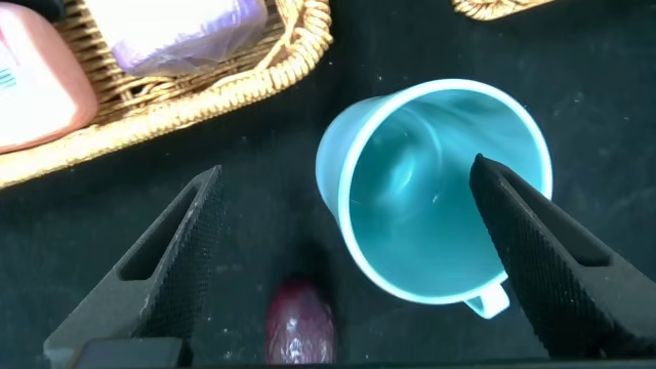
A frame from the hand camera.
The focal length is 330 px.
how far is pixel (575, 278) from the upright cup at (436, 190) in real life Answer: 4.2 inches
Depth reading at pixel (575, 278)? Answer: 2.8 inches
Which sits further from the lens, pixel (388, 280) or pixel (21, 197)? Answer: pixel (21, 197)
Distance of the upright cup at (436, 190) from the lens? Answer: 6.9 inches
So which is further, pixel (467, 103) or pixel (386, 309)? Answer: pixel (386, 309)
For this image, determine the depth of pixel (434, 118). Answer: 6.6 inches
